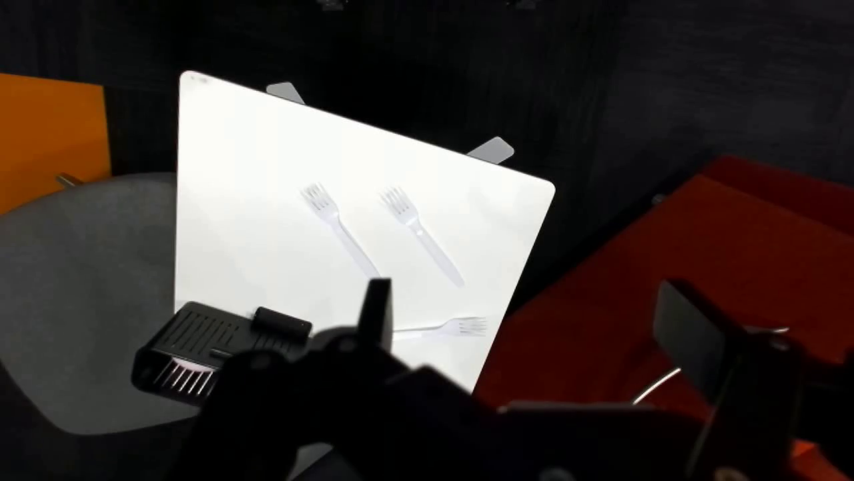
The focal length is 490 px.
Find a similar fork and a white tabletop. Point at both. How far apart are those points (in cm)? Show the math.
Similar fork: at (438, 254), depth ≈ 62.7 cm
White tabletop: at (233, 201), depth ≈ 58.9 cm
Gap across the image ≈ 25.4 cm
Depth gap = 62.7 − 58.9 = 3.8 cm
Distance = √(gap across the image² + depth gap²) = √(25.4² + 3.8²) = 25.7 cm
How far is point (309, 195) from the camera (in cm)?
59.5
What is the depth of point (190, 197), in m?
0.58
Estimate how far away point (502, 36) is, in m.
1.16
